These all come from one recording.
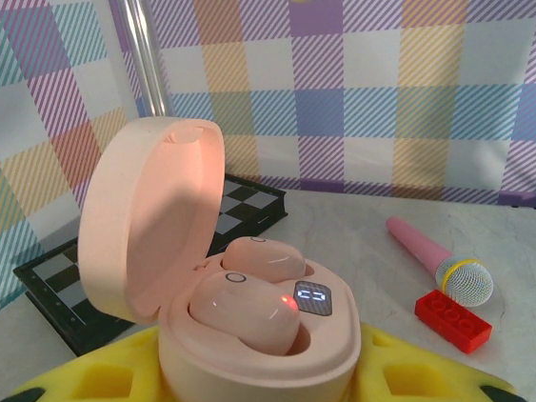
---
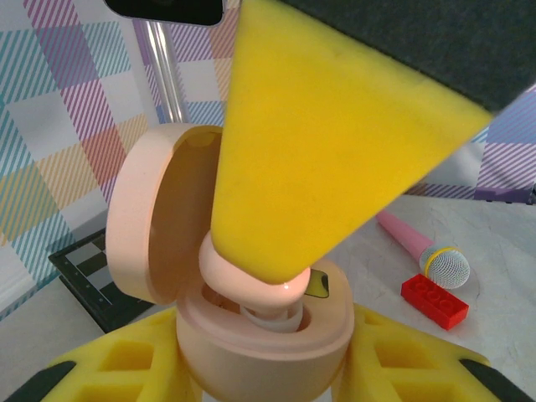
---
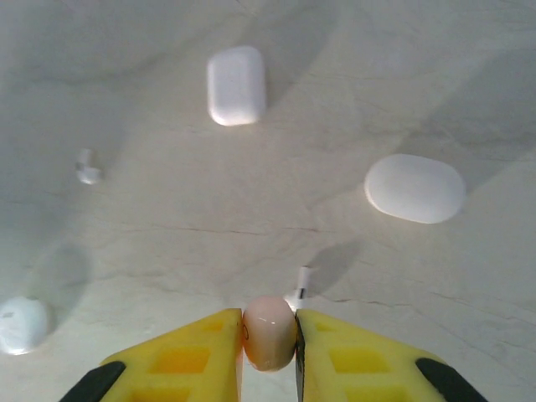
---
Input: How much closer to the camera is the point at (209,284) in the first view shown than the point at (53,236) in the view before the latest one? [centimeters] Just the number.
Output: 46.8
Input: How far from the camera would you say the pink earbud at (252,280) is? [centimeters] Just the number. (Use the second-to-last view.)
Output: 5.9
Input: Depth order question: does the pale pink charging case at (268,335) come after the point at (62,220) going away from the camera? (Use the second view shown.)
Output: no
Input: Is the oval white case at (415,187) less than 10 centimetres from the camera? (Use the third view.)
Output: no
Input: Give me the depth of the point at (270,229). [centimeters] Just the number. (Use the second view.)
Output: 4.8
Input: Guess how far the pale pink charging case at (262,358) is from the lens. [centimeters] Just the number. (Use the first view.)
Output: 5.9
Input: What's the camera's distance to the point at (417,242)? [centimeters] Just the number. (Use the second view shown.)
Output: 44.1
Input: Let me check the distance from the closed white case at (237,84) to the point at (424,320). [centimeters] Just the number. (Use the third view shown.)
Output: 21.3
